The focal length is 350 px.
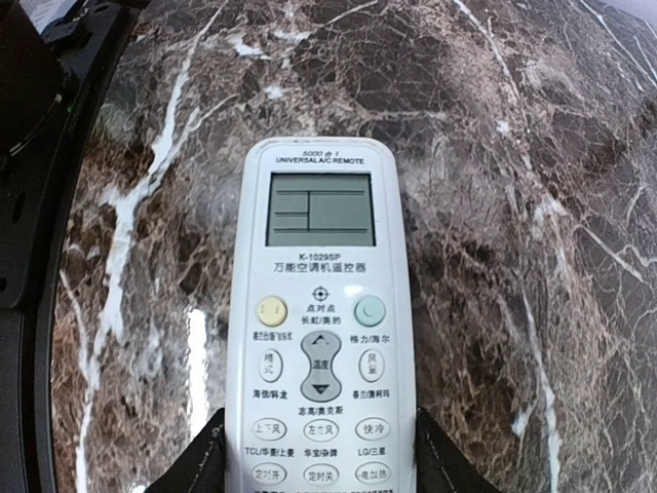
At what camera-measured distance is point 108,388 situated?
0.102 meters

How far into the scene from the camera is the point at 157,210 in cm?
12.4

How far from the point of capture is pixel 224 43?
156mm

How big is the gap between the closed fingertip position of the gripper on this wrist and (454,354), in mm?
50

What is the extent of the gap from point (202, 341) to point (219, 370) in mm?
11

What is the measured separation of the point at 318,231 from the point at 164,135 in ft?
0.288

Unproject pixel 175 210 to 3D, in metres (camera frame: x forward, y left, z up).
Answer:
(0.124, 0.054, 0.014)

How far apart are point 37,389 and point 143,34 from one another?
0.191 m

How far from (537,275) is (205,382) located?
12.5 centimetres

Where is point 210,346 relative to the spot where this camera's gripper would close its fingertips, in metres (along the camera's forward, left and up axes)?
(0.015, 0.036, 0.020)

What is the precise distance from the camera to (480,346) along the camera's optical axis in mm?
109

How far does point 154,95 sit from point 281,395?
14.3cm

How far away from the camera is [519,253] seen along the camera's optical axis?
0.393 ft

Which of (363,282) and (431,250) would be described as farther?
(431,250)

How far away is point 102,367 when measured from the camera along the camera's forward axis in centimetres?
10.4

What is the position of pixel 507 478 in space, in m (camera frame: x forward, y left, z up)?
(0.092, -0.066, -0.081)

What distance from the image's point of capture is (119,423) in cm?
9.8

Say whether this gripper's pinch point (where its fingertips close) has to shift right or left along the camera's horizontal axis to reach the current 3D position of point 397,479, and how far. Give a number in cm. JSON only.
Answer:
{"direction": "right", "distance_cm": 2.0}

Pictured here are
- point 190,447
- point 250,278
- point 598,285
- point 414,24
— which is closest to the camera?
point 190,447

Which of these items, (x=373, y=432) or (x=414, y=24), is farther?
(x=414, y=24)

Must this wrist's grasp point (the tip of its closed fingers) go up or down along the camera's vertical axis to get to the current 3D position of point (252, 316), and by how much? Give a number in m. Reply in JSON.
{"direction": "up", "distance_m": 0.034}

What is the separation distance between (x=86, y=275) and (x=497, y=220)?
16.0 cm

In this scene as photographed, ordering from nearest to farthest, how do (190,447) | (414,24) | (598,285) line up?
(190,447), (598,285), (414,24)

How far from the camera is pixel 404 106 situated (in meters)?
0.141

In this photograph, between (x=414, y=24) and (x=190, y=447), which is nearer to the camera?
(x=190, y=447)

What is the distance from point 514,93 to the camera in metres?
0.148

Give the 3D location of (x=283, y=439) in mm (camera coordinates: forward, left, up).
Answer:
(79, 9, -48)
